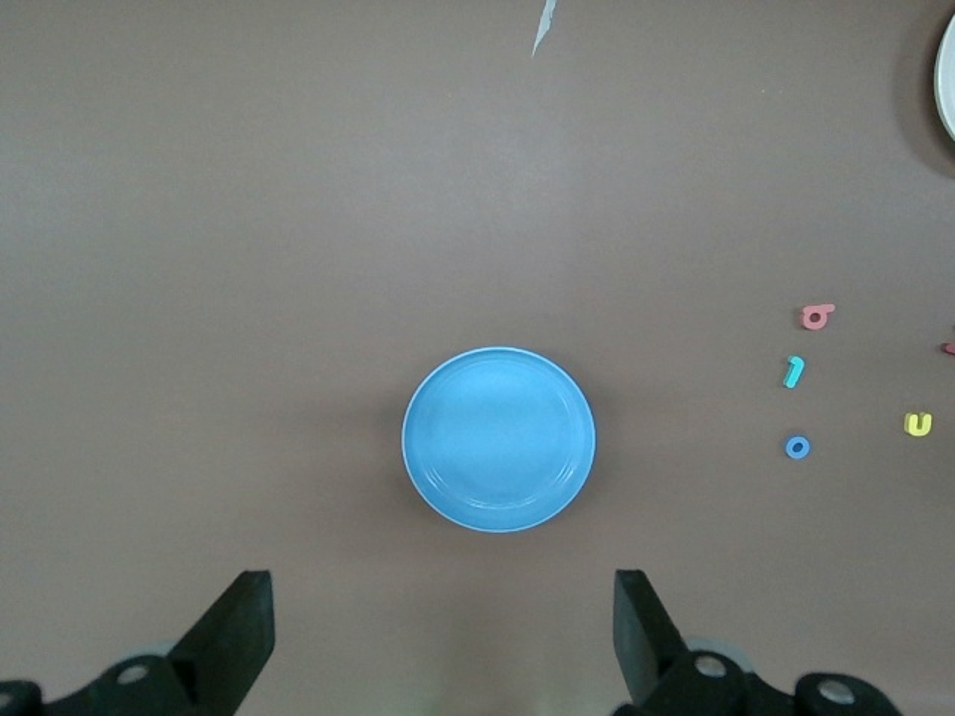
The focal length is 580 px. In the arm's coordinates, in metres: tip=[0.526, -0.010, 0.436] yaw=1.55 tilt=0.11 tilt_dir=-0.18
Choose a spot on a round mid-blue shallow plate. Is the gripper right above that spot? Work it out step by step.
Round mid-blue shallow plate: pixel (499, 436)
Spot straight below the gripper: (479, 340)
Offset right in the image: about 0.019 m
Offset up in the image: about -0.102 m
Image right, in the arm's axes = (cos(yaw), sin(yaw)) = (cos(1.55), sin(1.55)) = (0.021, 1.000)
Image up, in the arm's axes = (-sin(yaw), cos(yaw)) = (-1.000, 0.021)
Move = offset right * image right + offset up * image up = 0.019 * (0.021, 1.000) + (-0.102) * (-1.000, 0.021) = (0.102, 0.017) m
New position = tip + move = (0.526, -0.010) + (0.102, 0.017) = (0.628, 0.007) m
Distance to move = sqrt(0.102^2 + 0.017^2) = 0.103 m
Lined up (within 0.02 m)? 0.103 >= 0.02, so no
